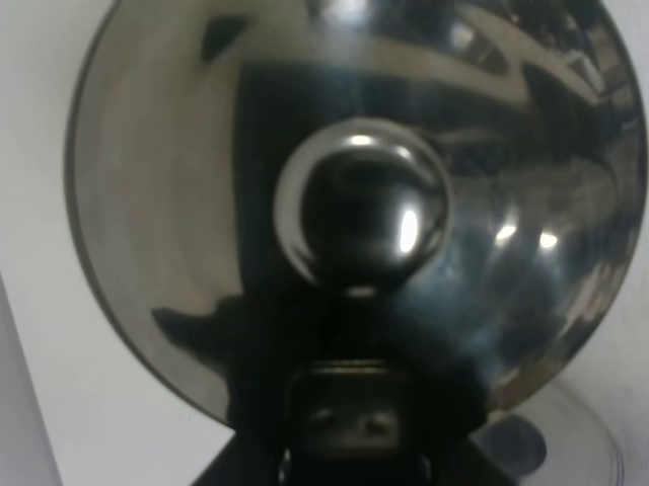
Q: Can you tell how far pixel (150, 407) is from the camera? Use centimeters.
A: about 35.2 cm
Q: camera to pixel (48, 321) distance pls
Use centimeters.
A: about 35.8 cm
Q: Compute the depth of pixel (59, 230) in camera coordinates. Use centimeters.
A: about 32.7 cm
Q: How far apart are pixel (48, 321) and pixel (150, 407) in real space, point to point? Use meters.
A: about 0.078 m
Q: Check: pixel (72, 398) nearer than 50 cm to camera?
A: yep
